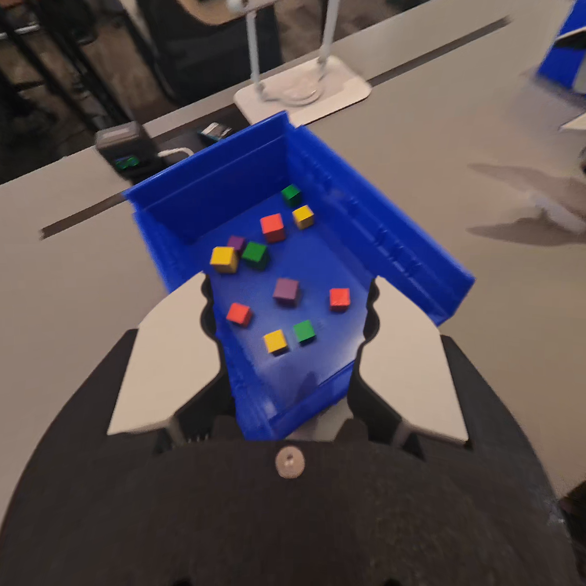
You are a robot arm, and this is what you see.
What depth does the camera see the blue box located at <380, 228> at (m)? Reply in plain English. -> 0.252 m or so.
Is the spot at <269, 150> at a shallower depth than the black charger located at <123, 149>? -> Yes.
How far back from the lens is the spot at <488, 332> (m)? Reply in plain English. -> 0.273 m, roughly.
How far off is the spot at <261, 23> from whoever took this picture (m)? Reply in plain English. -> Approximately 0.951 m.
